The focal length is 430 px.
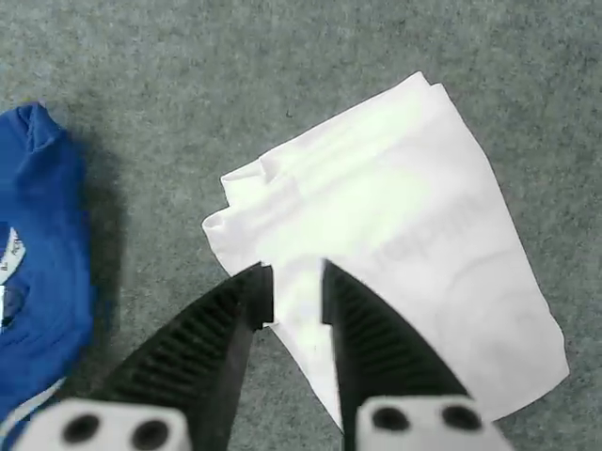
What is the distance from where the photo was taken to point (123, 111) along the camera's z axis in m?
0.233

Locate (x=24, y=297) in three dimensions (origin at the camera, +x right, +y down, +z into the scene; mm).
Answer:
(-149, 43, 236)

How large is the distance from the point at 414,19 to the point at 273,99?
0.286 ft

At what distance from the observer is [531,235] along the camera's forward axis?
0.812 ft

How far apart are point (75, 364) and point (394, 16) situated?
0.265 metres

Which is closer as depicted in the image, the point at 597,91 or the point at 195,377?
the point at 195,377

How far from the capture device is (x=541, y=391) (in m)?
0.240

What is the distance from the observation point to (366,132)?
230mm

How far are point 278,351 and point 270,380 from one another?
0.060 feet

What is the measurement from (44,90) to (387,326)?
8.76 inches

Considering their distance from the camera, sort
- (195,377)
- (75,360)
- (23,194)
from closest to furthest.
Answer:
(195,377), (23,194), (75,360)

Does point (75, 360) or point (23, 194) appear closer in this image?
point (23, 194)

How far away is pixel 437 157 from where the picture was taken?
227mm

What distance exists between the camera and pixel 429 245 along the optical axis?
0.762 ft

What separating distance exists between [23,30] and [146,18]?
0.214ft

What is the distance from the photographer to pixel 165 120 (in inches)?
9.22

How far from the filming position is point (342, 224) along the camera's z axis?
241 mm

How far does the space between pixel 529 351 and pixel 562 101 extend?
0.461 feet

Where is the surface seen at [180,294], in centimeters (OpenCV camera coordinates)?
(-6.6, 4.3, 24.5)

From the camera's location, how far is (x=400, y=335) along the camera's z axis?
0.101m

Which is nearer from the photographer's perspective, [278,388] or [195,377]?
[195,377]

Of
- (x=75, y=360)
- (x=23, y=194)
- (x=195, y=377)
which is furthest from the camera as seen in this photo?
(x=75, y=360)

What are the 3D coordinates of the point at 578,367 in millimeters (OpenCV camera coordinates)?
(172, 91, 260)
